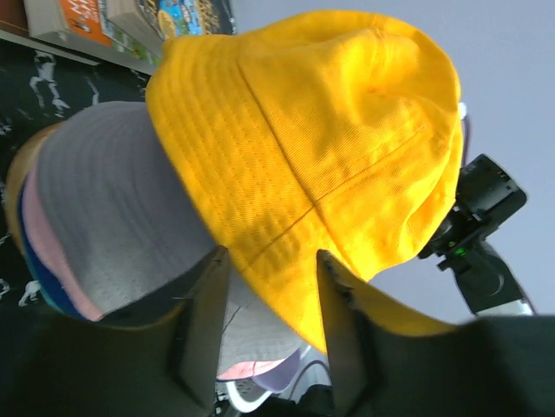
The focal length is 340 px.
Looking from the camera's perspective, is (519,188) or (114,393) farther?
(519,188)

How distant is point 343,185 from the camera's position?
0.479 ft

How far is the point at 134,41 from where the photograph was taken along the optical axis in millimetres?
328

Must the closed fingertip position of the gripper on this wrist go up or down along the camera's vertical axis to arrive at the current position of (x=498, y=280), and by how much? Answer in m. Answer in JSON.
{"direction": "down", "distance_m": 0.056}

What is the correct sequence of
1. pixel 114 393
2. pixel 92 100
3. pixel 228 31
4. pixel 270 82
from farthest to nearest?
pixel 228 31, pixel 92 100, pixel 270 82, pixel 114 393

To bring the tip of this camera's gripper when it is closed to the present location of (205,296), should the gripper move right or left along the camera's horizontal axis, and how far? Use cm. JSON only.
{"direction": "left", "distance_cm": 1.9}

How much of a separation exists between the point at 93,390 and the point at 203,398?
0.201 ft

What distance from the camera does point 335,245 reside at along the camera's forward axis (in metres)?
0.151

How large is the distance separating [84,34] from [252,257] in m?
0.249

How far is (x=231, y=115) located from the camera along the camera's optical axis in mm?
138

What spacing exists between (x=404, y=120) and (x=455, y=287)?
0.632 metres

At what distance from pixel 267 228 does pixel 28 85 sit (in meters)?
0.254

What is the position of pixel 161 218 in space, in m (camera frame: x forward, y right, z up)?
(0.158, -0.055, -0.003)

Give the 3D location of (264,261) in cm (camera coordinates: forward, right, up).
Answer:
(14.4, -0.6, -2.1)

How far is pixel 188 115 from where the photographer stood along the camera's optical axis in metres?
0.137

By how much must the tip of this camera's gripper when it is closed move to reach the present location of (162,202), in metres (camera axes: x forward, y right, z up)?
(0.008, -0.052, 0.023)

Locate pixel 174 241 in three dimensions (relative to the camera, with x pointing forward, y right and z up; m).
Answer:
(0.159, -0.049, -0.014)

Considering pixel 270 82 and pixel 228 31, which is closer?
pixel 270 82

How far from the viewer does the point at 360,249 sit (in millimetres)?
157

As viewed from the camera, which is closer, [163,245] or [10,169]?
[163,245]

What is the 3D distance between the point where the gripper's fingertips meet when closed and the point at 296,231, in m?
0.015

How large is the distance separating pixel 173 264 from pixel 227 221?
0.135ft

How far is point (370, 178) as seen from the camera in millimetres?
150

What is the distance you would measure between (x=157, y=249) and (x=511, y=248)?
0.665 metres

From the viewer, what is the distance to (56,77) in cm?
28.8

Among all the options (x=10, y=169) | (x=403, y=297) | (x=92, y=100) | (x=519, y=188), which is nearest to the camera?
(x=10, y=169)

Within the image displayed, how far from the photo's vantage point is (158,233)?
159 mm
